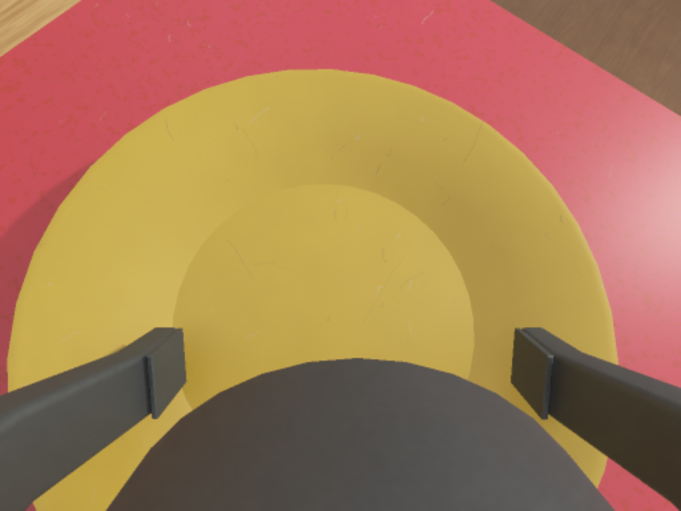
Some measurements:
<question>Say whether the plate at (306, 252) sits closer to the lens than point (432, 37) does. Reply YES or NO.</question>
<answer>YES</answer>
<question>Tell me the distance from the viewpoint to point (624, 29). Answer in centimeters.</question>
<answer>134.6 cm</answer>
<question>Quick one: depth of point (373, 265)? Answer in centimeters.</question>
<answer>15.2 cm</answer>
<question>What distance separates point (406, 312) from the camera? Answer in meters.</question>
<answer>0.148 m</answer>
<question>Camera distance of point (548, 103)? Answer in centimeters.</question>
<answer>18.8 cm</answer>
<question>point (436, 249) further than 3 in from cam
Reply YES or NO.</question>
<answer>YES</answer>
